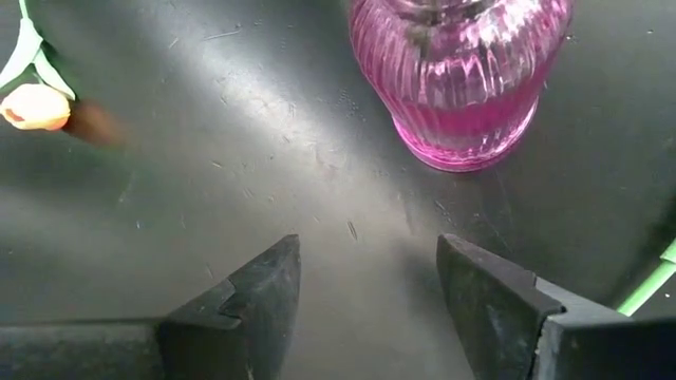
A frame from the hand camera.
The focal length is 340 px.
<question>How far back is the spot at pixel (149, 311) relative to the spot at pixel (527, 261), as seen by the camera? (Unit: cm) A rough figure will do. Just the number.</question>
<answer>7</answer>
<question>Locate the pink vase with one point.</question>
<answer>(458, 80)</answer>
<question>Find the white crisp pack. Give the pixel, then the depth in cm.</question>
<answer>not in frame</answer>
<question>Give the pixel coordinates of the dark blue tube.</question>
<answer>not visible</answer>
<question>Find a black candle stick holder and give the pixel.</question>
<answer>can't see any black candle stick holder</answer>
